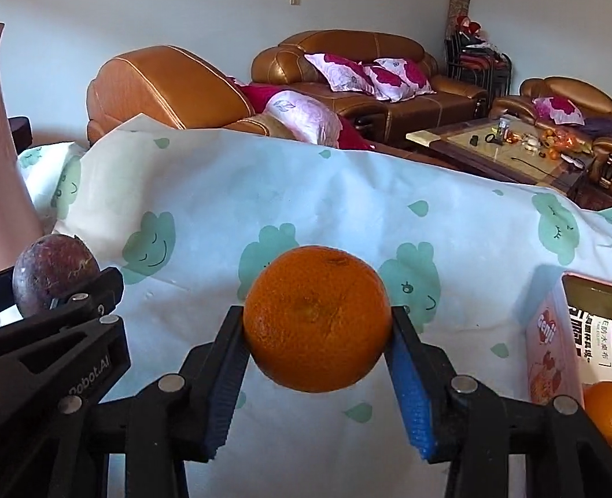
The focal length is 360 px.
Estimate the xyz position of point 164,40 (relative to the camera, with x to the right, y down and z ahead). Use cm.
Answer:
(-92.2, -131.7, 186.3)

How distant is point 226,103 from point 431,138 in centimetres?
98.4

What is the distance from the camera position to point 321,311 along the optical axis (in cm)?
9.6

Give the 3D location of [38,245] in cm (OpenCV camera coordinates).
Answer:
(-12.6, 0.1, 13.3)

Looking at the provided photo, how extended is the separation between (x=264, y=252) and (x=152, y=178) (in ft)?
0.367

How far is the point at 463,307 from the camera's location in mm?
218

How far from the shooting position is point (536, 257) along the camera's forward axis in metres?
0.212

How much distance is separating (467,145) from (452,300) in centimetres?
152.0

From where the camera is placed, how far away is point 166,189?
259 millimetres

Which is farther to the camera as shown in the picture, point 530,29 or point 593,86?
point 530,29

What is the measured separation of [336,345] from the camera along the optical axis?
94 mm

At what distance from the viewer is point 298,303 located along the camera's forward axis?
9.8cm

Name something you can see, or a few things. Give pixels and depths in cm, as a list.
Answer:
- coffee table [484,149]: 147.0 cm
- pink open box [550,346]: 15.9 cm
- passion fruit [56,271]: 13.1 cm

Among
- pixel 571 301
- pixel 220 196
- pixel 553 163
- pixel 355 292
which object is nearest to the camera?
pixel 355 292

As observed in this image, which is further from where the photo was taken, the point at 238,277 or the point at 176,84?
the point at 176,84

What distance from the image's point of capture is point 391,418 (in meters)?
0.161

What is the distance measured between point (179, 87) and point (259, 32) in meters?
1.668

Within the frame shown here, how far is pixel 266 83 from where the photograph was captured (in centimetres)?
229.4
